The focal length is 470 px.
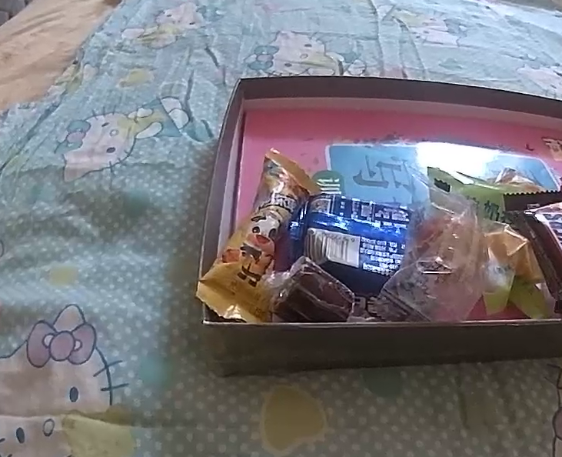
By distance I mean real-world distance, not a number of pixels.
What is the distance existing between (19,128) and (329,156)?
0.876ft

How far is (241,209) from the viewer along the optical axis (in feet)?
0.91

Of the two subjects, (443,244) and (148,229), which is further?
(148,229)

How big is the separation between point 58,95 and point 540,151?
41.8cm

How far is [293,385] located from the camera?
20.1 cm

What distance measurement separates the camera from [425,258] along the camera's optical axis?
190mm

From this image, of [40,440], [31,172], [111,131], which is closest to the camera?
[40,440]

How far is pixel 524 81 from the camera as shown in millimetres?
434

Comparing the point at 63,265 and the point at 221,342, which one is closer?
the point at 221,342

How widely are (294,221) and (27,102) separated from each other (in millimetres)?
320

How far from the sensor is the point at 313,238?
226 millimetres

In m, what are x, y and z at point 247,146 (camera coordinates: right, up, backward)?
(-0.024, 0.057, -0.327)

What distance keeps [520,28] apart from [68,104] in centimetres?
54.6

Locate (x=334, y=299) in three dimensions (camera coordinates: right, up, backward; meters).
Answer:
(0.022, -0.030, -0.197)

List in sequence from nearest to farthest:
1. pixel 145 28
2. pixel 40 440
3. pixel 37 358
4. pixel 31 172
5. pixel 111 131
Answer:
1. pixel 40 440
2. pixel 37 358
3. pixel 31 172
4. pixel 111 131
5. pixel 145 28

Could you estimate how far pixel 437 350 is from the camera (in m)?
0.20

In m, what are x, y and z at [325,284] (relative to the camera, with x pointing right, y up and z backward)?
(0.019, -0.024, -0.199)

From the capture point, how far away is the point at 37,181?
311 mm

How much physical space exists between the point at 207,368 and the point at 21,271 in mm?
142

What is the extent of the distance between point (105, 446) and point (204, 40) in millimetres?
414

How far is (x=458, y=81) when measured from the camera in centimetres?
41.8

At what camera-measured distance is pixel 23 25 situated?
0.57 metres

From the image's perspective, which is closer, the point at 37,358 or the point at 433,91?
the point at 37,358
